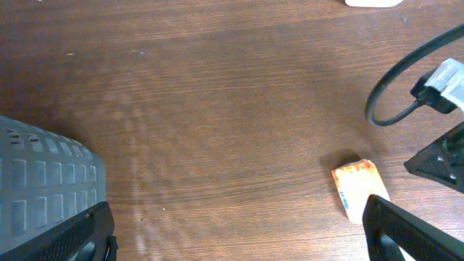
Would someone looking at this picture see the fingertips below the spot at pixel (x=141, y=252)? no
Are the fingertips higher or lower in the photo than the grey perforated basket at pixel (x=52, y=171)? lower
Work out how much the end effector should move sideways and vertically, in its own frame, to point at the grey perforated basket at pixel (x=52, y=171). 185 millimetres to the left / 71 millimetres down
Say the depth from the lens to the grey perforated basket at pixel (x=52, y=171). 240 millimetres
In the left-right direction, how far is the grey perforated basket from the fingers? 185 millimetres to the left
